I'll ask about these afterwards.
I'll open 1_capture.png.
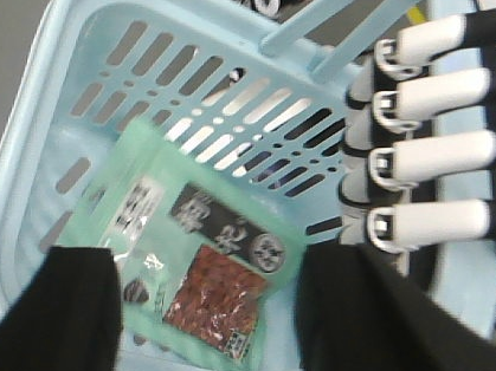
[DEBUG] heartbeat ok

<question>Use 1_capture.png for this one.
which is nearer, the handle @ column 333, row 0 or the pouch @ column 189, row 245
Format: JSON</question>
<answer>{"answer": "handle"}</answer>
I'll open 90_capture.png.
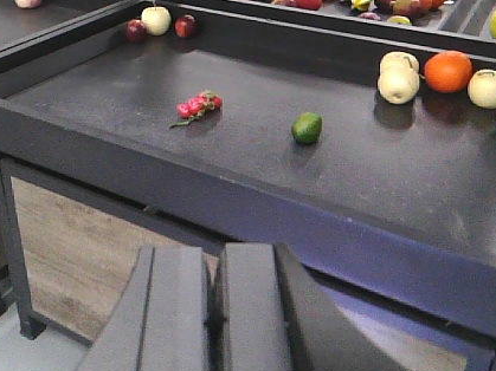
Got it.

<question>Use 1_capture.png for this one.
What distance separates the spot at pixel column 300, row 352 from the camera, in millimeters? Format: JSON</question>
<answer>{"answer_mm": 117}</answer>
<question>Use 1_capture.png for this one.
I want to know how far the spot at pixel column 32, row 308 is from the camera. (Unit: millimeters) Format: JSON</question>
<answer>{"answer_mm": 93}</answer>
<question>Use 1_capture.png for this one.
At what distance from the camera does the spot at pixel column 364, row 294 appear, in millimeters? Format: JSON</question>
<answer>{"answer_mm": 103}</answer>
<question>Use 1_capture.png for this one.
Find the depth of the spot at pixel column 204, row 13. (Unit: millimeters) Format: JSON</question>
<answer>{"answer_mm": 332}</answer>
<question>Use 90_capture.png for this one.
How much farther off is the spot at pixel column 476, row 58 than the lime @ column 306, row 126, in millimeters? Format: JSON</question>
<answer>{"answer_mm": 230}</answer>
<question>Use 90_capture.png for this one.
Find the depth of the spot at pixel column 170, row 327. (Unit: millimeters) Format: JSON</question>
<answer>{"answer_mm": 96}</answer>
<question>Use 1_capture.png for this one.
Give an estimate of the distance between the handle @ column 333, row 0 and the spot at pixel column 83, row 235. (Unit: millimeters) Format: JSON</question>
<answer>{"answer_mm": 226}</answer>
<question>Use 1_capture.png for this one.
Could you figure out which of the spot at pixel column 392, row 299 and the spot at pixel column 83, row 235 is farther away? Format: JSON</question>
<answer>{"answer": "spot at pixel column 83, row 235"}</answer>
